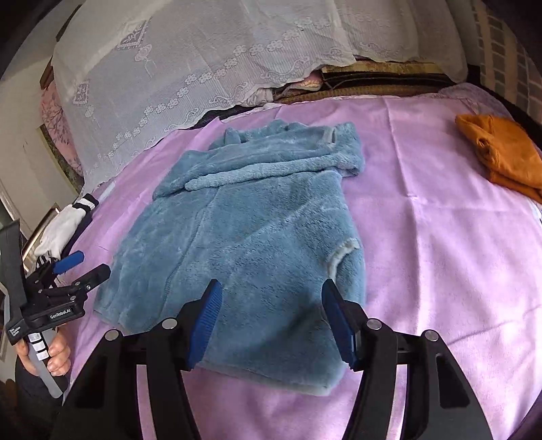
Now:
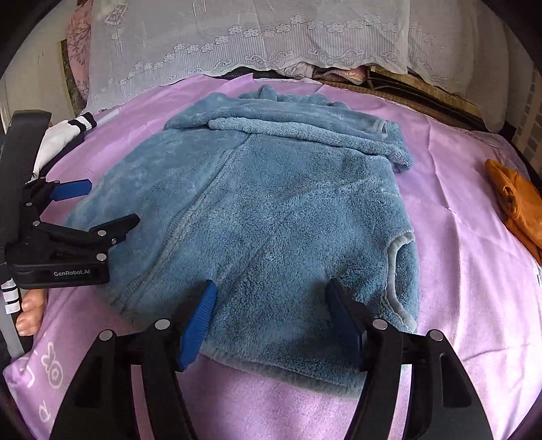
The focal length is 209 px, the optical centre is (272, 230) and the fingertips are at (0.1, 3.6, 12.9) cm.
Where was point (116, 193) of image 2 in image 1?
[127, 266]
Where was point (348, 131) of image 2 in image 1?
[295, 156]
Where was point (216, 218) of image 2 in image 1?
[193, 268]
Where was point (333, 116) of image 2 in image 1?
[285, 142]
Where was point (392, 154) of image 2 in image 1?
[338, 163]
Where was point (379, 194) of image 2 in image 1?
[318, 214]
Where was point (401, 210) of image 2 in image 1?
[341, 222]
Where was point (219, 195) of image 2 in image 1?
[196, 252]
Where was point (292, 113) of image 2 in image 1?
[246, 157]
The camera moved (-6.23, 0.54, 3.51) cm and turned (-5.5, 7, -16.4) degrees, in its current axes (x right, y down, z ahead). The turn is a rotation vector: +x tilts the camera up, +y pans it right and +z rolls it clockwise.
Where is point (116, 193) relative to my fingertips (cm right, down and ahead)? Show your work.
Same point in image 1: (127, 266)
Lens distortion: too large to triangulate
Estimated depth ~ 17.0 cm
Right of the camera ~ -16.3 cm
Down from the camera ~ -3.9 cm
Offset = (right, down, depth) - fingertips = (-16.3, -3.9, 17.0) - (0.1, 3.6, 12.9) = (-16.4, -7.5, 4.1) cm
Would the fingertips close on that exact spot? no
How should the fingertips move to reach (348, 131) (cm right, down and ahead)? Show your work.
Same point in image 1: (295, 156)
Lens distortion: too large to triangulate
Estimated depth ~ 22.5 cm
Right of the camera ~ 9.3 cm
Down from the camera ~ -12.2 cm
Offset = (right, down, depth) - fingertips = (9.3, -12.2, 22.5) - (0.1, 3.6, 12.9) = (9.2, -15.8, 9.6) cm
Would the fingertips close on that exact spot? no
